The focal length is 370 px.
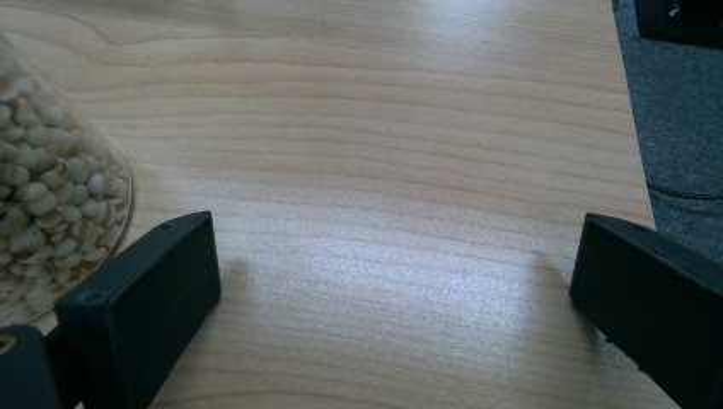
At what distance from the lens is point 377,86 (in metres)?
0.131

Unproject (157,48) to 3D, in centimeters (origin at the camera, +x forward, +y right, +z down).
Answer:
(13.9, -7.7, -5.9)

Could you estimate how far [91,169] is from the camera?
92mm

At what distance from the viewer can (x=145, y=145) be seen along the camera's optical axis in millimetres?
119

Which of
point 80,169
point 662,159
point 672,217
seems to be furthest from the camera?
point 662,159

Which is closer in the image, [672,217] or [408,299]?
[408,299]

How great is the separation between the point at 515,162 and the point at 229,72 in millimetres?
104

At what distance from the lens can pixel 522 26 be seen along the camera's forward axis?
0.145m

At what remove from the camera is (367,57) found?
137 millimetres

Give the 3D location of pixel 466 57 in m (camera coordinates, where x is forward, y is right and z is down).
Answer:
(0.137, 0.039, -0.055)

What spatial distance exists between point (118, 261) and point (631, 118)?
0.499 ft

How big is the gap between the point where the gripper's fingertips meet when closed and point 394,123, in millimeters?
35

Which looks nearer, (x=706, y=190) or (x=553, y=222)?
(x=553, y=222)

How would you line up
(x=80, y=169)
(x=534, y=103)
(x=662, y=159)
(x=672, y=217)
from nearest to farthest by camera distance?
(x=80, y=169), (x=534, y=103), (x=672, y=217), (x=662, y=159)

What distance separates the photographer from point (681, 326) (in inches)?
2.44

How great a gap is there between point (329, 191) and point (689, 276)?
0.272 feet

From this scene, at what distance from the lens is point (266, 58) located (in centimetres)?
13.7

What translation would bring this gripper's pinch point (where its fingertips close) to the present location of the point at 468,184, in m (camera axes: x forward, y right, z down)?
(0.000, 0.024, -0.012)

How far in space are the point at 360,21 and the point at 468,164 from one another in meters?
0.075

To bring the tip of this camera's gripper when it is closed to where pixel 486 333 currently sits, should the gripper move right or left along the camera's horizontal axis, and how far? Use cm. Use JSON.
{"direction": "right", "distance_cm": 2.3}

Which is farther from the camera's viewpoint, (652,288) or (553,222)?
(553,222)

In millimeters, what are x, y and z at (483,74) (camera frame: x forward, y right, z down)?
(134, 44, -47)

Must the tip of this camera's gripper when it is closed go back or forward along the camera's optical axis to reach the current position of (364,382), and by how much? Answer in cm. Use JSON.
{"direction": "back", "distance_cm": 2.4}

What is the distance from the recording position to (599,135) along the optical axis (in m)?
0.121

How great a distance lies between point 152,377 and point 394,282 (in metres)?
0.058

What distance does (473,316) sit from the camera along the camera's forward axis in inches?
3.76

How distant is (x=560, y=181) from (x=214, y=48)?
5.13 inches
